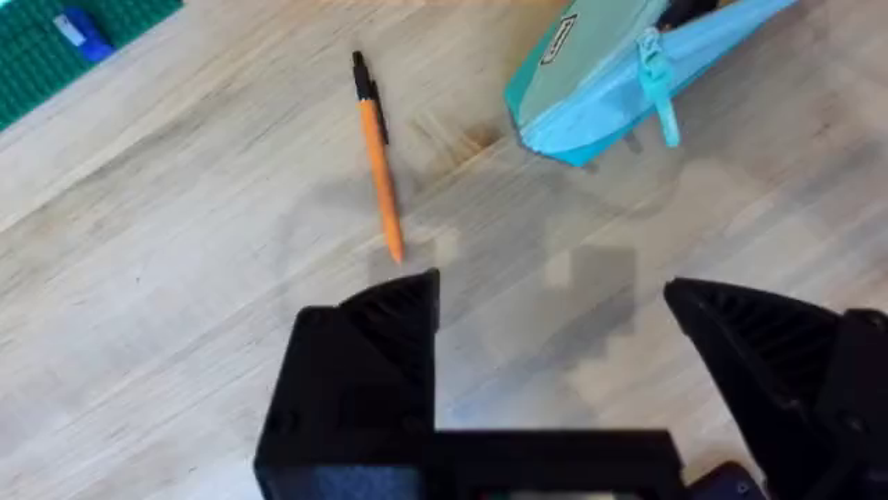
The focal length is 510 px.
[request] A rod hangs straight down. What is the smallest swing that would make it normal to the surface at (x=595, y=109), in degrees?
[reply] 72
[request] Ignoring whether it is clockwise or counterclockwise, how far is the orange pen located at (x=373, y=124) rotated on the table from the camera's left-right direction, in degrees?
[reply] 80
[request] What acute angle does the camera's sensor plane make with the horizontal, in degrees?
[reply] 2
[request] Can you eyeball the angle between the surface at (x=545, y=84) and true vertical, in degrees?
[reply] 21
